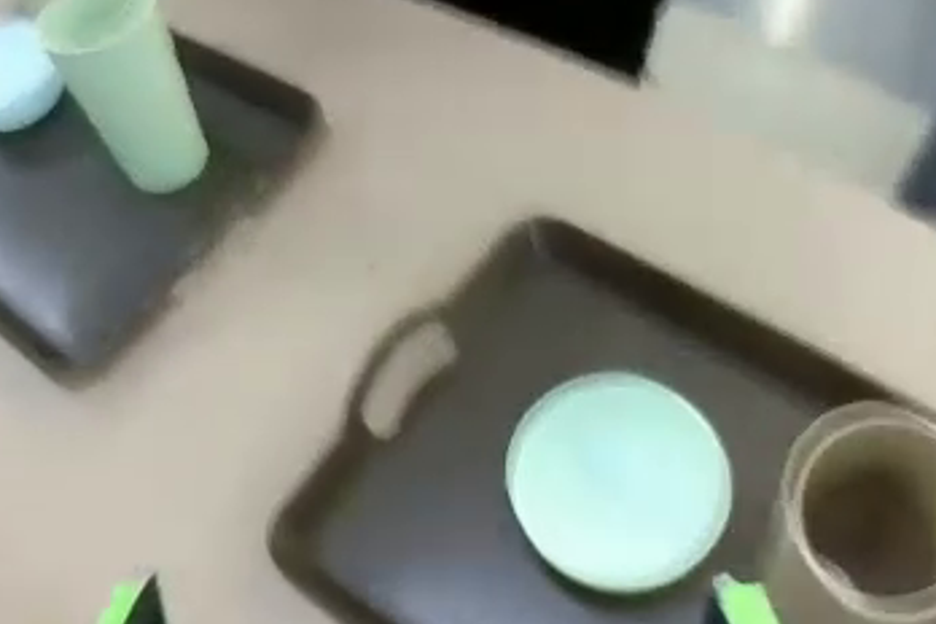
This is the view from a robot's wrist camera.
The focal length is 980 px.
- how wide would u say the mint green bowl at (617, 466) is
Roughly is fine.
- 11 centimeters
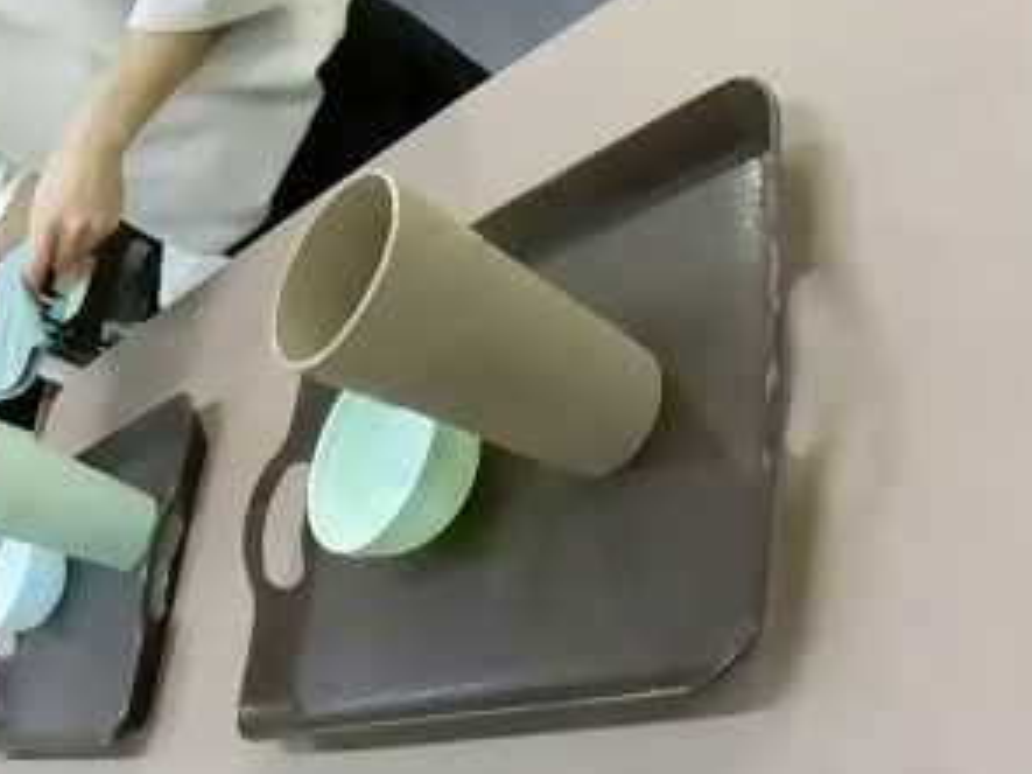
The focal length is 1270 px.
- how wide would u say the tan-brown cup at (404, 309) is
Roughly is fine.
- 7 centimeters
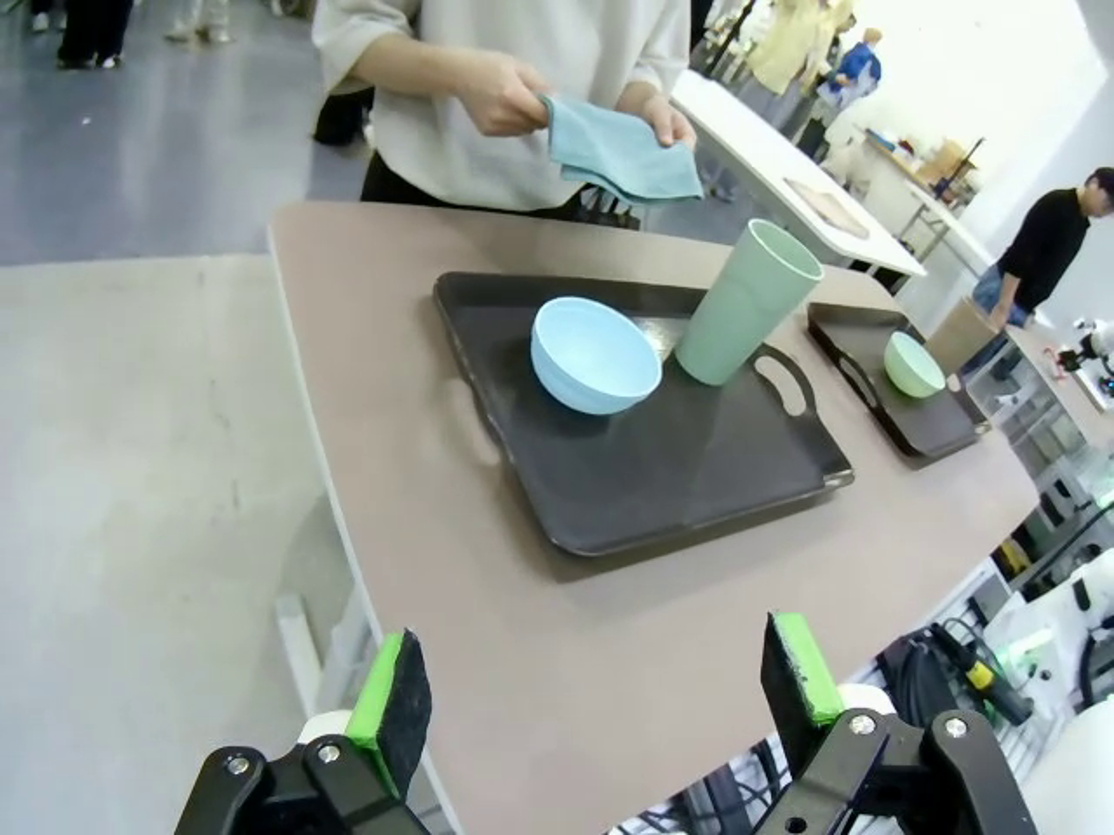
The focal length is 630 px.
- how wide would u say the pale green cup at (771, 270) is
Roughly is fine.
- 7 centimeters
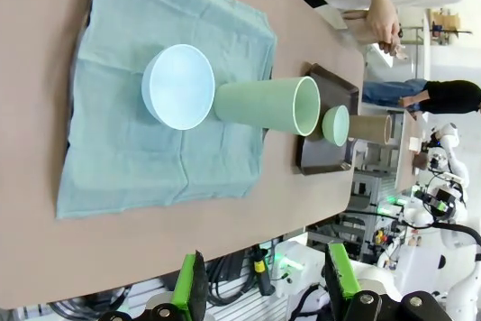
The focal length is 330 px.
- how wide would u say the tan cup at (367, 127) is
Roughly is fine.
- 8 centimeters
